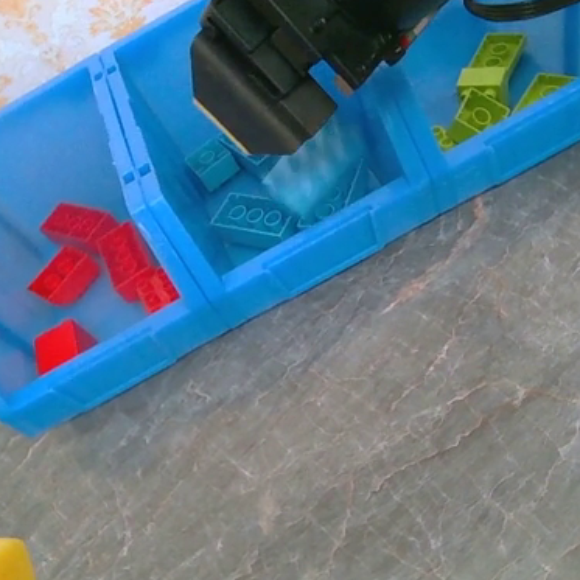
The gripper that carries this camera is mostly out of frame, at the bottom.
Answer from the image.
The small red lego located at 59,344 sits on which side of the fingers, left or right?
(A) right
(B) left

(B) left

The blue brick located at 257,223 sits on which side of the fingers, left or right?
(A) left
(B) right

(A) left

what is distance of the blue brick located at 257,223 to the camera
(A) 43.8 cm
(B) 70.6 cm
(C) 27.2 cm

(A) 43.8 cm

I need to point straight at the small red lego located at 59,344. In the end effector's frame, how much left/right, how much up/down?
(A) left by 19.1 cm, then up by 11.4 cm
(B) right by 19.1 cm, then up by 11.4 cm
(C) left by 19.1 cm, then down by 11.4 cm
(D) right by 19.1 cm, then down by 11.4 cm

(C) left by 19.1 cm, then down by 11.4 cm

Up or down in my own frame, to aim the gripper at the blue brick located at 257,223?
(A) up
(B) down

(B) down

